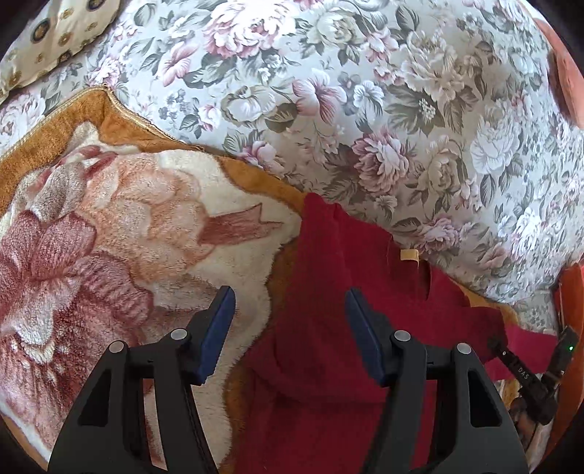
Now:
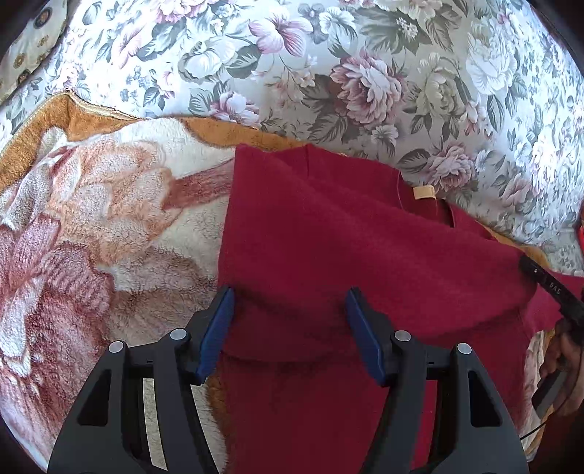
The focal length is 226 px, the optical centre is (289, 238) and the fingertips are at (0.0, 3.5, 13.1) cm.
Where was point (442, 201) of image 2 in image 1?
[424, 262]
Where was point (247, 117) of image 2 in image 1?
[273, 166]
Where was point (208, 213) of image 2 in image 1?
[237, 254]
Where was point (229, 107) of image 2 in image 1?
[259, 154]
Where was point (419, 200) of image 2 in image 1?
[404, 261]
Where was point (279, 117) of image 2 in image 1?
[301, 173]
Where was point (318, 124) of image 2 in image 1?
[333, 186]
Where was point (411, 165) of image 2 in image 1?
[403, 230]
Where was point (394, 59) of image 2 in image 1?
[408, 139]
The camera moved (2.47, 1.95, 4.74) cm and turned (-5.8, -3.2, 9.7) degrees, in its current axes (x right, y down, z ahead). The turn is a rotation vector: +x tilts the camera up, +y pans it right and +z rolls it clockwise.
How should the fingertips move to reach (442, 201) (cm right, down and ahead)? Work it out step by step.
Match in image 1: (424, 262)
Lens distortion: too large to triangulate
Depth ≈ 24.6 cm
Right of the camera ≈ 20.4 cm
Down from the camera ≈ -4.9 cm
Offset = (right, down, depth) − fingertips = (20.4, -4.9, 24.6) − (0.0, 3.5, 13.1) = (20.4, -8.4, 11.5) cm
Would the fingertips close on that exact spot? no
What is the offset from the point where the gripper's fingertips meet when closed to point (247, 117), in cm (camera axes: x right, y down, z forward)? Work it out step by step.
Match in image 1: (273, 166)
Lens distortion: too large to triangulate
Depth ≈ 22.2 cm
Right of the camera ≈ -4.7 cm
Down from the camera ≈ -13.5 cm
Offset = (right, down, depth) − fingertips = (-4.7, -13.5, 22.2) − (0.0, 3.5, 13.1) = (-4.7, -17.0, 9.1) cm
Would the fingertips close on that exact spot? no
